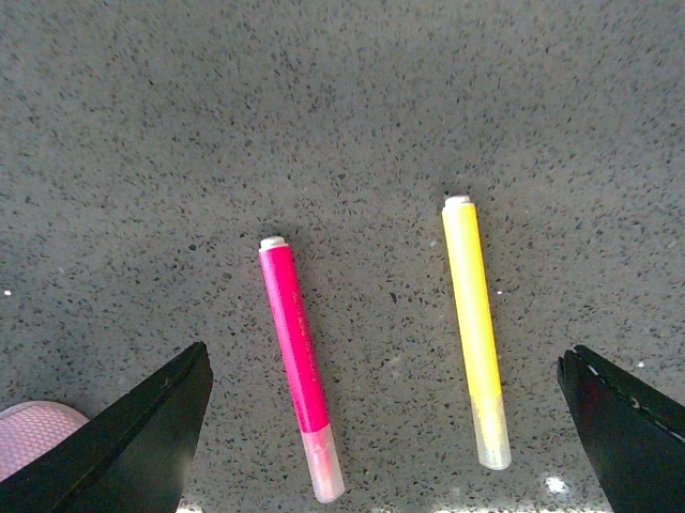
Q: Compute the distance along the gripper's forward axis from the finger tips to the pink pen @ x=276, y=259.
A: Roughly 9.8 cm
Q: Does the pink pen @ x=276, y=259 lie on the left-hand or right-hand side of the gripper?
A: Left
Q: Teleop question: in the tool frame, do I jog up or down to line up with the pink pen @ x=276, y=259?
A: Down
